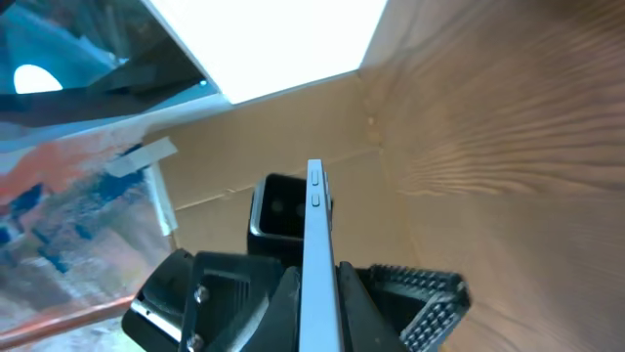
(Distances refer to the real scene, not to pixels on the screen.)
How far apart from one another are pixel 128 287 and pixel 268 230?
31.67 inches

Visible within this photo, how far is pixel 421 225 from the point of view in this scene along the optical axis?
0.709 m

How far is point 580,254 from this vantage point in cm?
29.3

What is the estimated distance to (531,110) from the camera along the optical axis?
300 mm

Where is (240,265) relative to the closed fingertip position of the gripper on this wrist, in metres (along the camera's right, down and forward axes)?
(-0.027, 0.002, 0.032)

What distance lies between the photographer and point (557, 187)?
0.973 feet

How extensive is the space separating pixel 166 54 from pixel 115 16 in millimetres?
129

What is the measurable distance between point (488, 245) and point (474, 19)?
301 millimetres

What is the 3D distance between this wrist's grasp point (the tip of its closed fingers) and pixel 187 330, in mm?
81

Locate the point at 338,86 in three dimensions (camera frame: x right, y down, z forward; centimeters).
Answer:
(7.7, -23.4, 84.4)

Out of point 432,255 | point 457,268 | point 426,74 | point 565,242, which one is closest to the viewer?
point 565,242

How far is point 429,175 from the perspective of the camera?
58.4 cm

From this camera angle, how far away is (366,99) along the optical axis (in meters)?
0.834

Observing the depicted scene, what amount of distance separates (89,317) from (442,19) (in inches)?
40.05

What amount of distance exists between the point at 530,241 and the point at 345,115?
56.2 cm

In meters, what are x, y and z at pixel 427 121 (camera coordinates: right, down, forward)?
(0.196, -0.088, 0.527)

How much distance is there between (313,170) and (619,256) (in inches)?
11.15

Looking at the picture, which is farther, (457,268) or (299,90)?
(299,90)

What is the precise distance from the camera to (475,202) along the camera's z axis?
1.485 ft

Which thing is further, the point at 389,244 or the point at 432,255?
the point at 389,244

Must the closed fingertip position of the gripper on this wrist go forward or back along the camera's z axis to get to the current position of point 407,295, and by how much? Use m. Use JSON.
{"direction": "forward", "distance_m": 0.073}

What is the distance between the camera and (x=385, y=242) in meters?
0.829

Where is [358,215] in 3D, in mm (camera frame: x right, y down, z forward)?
(130, 108, 835)

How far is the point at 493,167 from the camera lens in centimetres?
38.4

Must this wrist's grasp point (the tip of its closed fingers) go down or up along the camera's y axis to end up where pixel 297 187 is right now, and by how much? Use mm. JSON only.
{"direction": "up", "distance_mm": 26}

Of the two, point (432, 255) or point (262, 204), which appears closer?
point (262, 204)

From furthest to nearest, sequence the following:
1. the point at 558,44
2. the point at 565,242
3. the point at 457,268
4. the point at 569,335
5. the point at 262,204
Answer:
the point at 457,268, the point at 569,335, the point at 565,242, the point at 558,44, the point at 262,204
